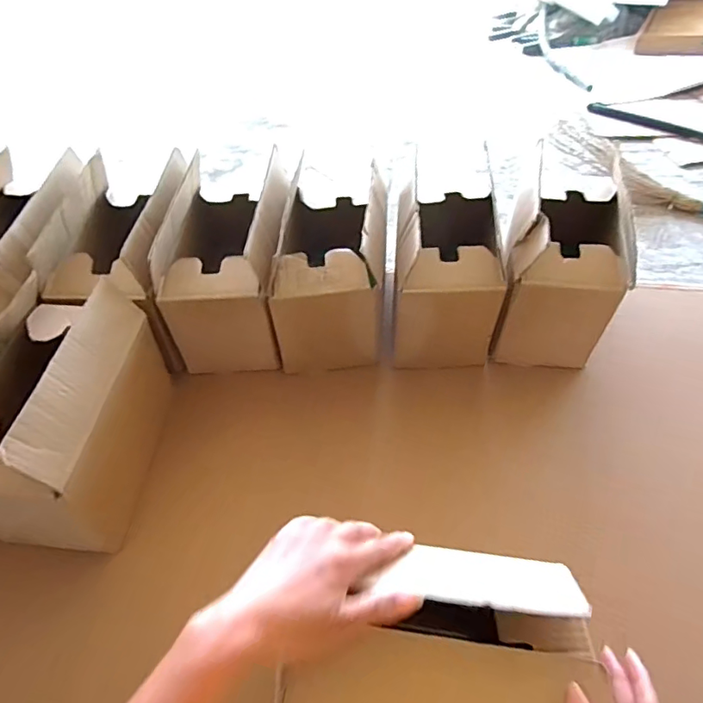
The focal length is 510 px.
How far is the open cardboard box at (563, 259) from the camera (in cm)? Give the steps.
Endpoints: (613, 151), (574, 369)
Actual size ≈ 30.5 cm
Apparent size = sqrt((613 - 574)^2 + (369 - 151)^2) = 221 px
Depth = focal length * actual size / apparent size = 510 * 30.5 / 221 = 70.4 cm
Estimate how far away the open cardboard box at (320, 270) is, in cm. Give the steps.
Endpoints: (299, 169), (291, 373)
Actual size ≈ 28.5 cm
Apparent size = sqrt((299 - 291)^2 + (373 - 169)^2) = 204 px
Depth = focal length * actual size / apparent size = 510 * 28.5 / 204 = 71.2 cm
